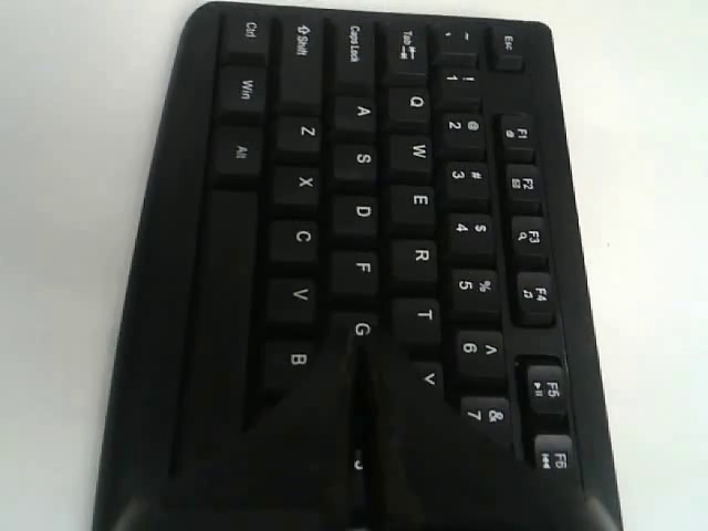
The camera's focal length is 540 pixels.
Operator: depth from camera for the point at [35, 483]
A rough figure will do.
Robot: 16 centimetres.
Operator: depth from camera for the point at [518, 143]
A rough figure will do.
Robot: 19 centimetres.
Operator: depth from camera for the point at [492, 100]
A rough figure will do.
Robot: 20 centimetres.
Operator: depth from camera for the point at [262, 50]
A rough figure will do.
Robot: 19 centimetres.
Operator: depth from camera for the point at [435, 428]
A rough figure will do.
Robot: 8 centimetres.
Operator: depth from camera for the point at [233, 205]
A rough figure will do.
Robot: 17 centimetres.
